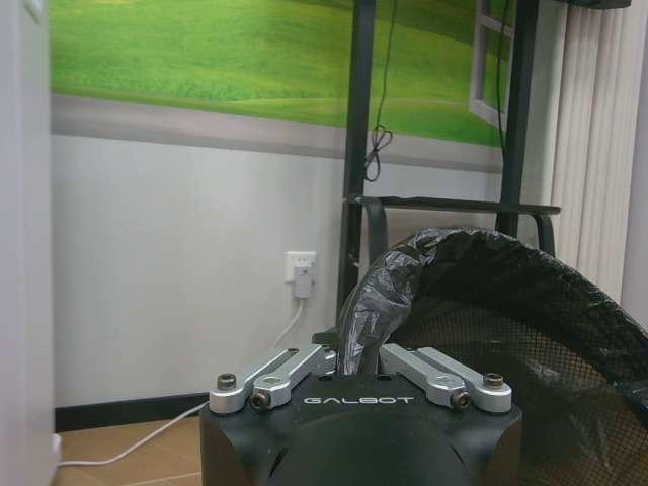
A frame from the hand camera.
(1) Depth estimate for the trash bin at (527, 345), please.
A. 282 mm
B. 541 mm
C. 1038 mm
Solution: A. 282 mm
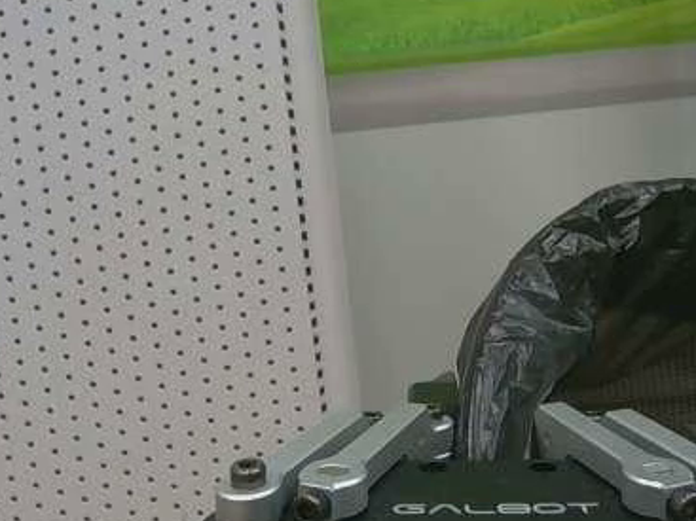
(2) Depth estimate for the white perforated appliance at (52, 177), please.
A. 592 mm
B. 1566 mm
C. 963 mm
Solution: A. 592 mm
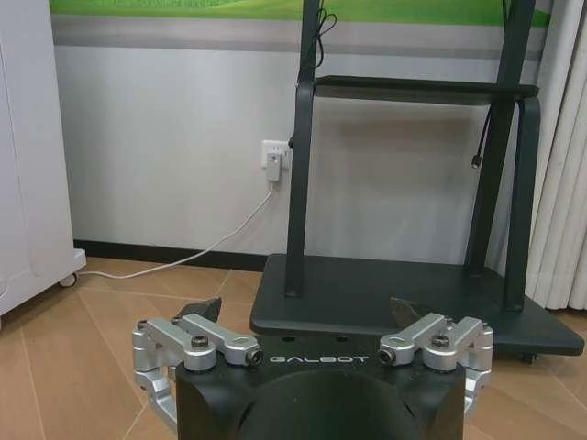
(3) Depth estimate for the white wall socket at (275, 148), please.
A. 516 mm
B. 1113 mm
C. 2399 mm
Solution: B. 1113 mm
